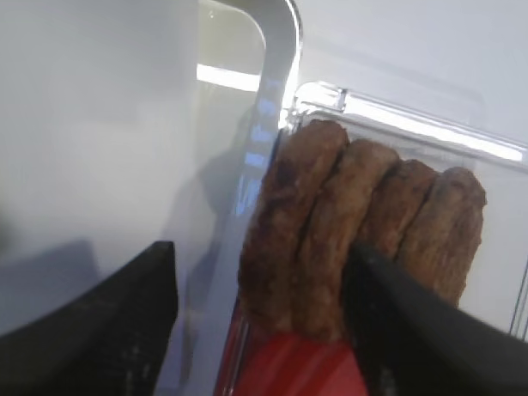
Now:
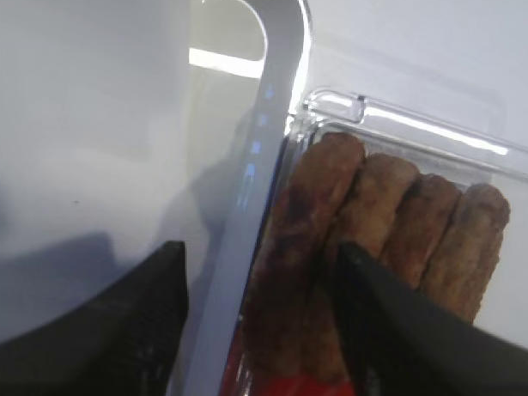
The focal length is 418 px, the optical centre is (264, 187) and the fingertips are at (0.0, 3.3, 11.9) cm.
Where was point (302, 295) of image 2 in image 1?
[292, 255]
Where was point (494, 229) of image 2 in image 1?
[465, 204]
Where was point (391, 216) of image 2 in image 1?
[369, 189]
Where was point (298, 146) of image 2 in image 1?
[290, 134]
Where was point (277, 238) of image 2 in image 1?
[267, 201]
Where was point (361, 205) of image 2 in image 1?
[341, 179]
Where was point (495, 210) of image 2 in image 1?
[466, 188]
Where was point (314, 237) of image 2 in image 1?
[299, 201]
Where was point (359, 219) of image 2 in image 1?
[340, 190]
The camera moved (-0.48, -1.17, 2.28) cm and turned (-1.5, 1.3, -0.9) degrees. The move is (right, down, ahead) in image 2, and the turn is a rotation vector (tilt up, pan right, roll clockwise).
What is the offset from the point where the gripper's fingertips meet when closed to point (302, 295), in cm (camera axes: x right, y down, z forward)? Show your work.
In image 1: (292, 255)
Lens distortion: small
With the camera's turn undone = (292, 255) rotated by (1.5, -1.3, 0.9) degrees = (281, 244)
Disparity in y = 244 - 295 = -51 px
Pixels from centre = 244 - 187 = 57 px
Depth = (focal length × move down - pixels from centre × move ahead) / disparity = (418 × (-1.17) - 57 × 2.28) / (-51) = (-489.06 - 129.96) / (-51) = -619.02 / (-51) = 12.1 cm
Right of the camera = (x - centre x) × depth / focal length = (302 - 264) × 12.1 / 418 = 1.1 cm
Down from the camera = (y - centre y) × depth / focal length = (295 - 187) × 12.1 / 418 = 3.1 cm
From the fingertips = (right, down, depth) - fingertips = (1.1, 3.1, 12.1) - (0.0, 3.3, 11.9) = (1.1, -0.2, 0.2) cm
Would the fingertips close on that exact spot? yes
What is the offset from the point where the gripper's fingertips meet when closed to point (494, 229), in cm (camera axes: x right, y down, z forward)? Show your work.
In image 1: (465, 204)
Lens distortion: small
With the camera's turn undone = (465, 204) rotated by (1.5, -1.3, 0.9) degrees = (453, 196)
Disparity in x = 453 - 494 = -41 px
Pixels from centre = 453 - 264 = 189 px
Depth = (focal length × move right - pixels from centre × move ahead) / disparity = (418 × (-0.48) - 189 × 2.28) / (-41) = (-200.64 - 430.92) / (-41) = -631.56 / (-41) = 15.4 cm
Right of the camera = (x - centre x) × depth / focal length = (494 - 264) × 15.4 / 418 = 8.5 cm
Down from the camera = (y - centre y) × depth / focal length = (229 - 187) × 15.4 / 418 = 1.5 cm
From the fingertips = (right, down, depth) - fingertips = (8.5, 1.5, 15.4) - (0.0, 3.3, 11.9) = (8.5, -1.8, 3.5) cm
Would the fingertips close on that exact spot? no
